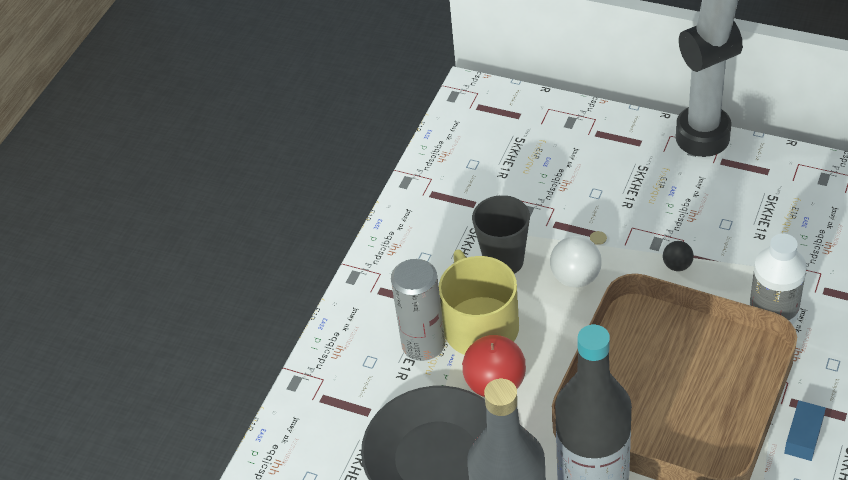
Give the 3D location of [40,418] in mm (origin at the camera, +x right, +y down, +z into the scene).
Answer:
(-670, 312, 2572)

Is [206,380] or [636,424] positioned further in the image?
[206,380]

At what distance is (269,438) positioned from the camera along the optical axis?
1.702m

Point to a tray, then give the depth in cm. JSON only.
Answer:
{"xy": [693, 376], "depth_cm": 170.5}

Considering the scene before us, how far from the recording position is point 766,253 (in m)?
1.685

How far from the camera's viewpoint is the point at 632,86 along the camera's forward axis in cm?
202.9

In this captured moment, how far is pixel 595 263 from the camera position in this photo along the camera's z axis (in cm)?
177.2

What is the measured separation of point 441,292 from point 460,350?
0.267 ft

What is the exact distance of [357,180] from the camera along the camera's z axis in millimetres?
2882

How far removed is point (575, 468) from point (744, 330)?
354 millimetres

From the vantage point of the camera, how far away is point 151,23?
3.246 meters

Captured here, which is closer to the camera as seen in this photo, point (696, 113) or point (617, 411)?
point (617, 411)

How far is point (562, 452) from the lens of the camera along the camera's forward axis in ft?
4.918

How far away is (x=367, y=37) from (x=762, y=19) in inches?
32.82

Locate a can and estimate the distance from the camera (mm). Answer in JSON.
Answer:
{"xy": [418, 309], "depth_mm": 1677}

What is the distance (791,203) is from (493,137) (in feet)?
1.320

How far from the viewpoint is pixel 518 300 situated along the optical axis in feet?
5.916

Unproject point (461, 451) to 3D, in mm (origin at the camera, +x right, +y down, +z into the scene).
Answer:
(42, 239, 1664)

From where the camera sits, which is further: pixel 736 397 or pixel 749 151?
pixel 749 151
